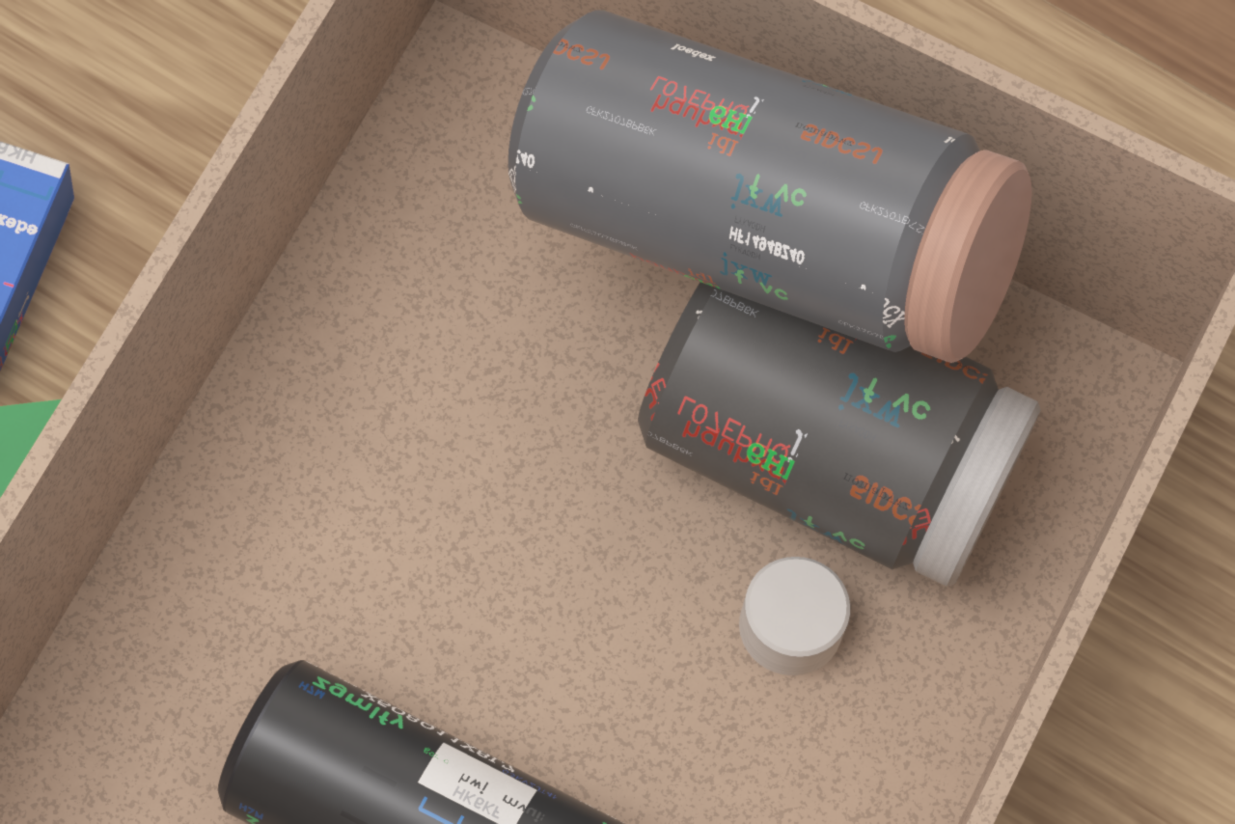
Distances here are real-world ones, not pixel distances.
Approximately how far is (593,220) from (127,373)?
0.497 ft

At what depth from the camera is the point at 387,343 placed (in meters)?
1.237

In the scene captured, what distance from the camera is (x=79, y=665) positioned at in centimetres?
118.7

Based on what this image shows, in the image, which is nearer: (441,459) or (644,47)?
(644,47)

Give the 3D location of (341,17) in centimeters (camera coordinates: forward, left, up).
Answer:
(117.0, 8.7, 12.4)

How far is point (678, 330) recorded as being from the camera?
117.3 centimetres

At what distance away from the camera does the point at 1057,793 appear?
1.197 m

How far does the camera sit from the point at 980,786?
112.0 centimetres

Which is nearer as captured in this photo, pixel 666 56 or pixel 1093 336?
pixel 666 56

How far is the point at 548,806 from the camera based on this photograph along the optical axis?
113.0 cm

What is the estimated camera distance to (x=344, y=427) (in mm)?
1224

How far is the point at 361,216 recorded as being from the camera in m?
1.253

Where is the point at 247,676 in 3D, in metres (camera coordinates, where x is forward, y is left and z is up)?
(1.189, 0.119, -0.085)

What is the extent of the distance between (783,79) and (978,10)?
0.601 feet

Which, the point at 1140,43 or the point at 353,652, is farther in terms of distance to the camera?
the point at 1140,43

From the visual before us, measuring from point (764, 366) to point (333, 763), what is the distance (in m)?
0.184

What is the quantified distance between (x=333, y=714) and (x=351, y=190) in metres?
0.208

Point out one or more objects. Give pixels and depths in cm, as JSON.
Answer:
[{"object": "cylinder", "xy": [794, 616], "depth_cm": 118.6}]
